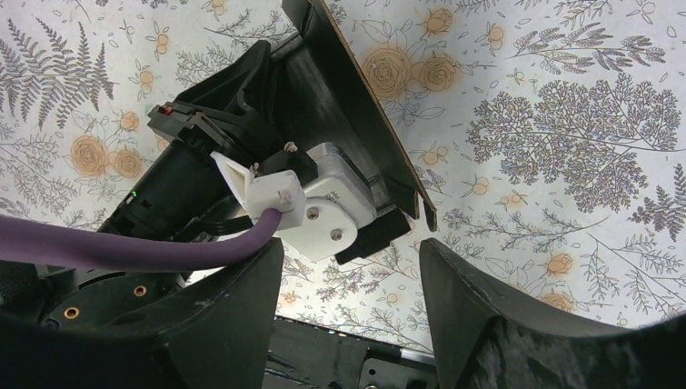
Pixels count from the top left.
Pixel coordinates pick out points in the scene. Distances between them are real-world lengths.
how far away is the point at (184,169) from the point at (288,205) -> Looks like 0.096m.
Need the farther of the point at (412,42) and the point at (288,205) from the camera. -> The point at (412,42) is the farther one.
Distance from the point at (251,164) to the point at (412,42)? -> Roughly 0.179m in a straight line.
